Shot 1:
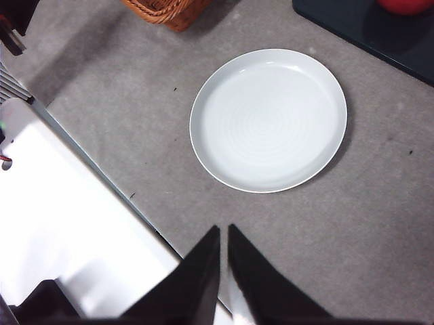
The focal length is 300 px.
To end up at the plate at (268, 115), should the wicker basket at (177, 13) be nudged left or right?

right

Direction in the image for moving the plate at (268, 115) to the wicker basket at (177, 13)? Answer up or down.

up

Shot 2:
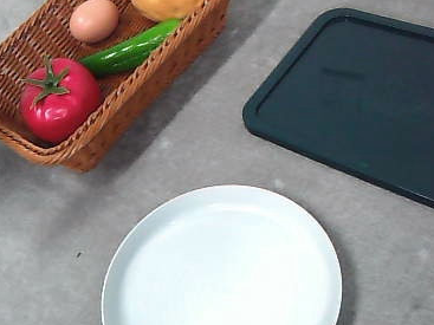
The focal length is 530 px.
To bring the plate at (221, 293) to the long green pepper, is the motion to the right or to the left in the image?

left

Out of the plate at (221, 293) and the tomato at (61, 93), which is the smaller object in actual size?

the tomato

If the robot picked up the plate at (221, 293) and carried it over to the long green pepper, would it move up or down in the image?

up

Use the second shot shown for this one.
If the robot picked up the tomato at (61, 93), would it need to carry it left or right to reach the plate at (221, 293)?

right

